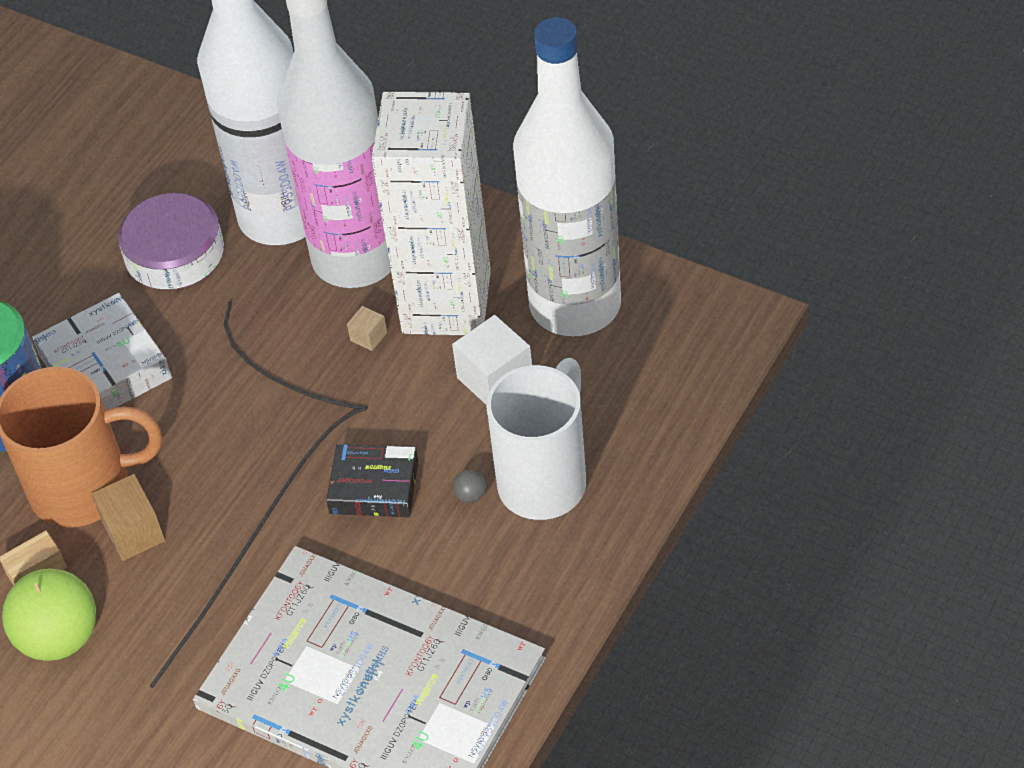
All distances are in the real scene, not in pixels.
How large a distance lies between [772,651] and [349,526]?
3.267ft

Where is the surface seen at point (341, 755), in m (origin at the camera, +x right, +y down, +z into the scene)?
(-0.120, 0.263, 1.551)

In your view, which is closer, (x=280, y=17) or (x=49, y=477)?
(x=49, y=477)

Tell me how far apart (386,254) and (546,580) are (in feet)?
1.10

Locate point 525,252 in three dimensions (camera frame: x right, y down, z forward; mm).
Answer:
(11, -104, 1741)

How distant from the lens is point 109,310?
1.80 meters

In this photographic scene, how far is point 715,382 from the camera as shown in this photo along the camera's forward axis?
68.74 inches

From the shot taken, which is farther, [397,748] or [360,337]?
[360,337]

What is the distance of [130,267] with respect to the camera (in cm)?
183.9

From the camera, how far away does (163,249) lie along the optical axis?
71.90 inches

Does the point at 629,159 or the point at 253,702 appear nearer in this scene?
the point at 253,702

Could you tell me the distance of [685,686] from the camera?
2.54 m

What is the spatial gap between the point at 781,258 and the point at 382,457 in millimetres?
1328

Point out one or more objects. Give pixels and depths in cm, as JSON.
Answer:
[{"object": "box", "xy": [372, 480], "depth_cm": 168.6}, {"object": "mug", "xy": [541, 462], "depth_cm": 161.8}]

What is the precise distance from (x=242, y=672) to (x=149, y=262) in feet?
1.30

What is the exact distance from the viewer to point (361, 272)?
71.60 inches

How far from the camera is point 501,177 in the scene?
3.05 m

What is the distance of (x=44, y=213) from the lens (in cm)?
190.9
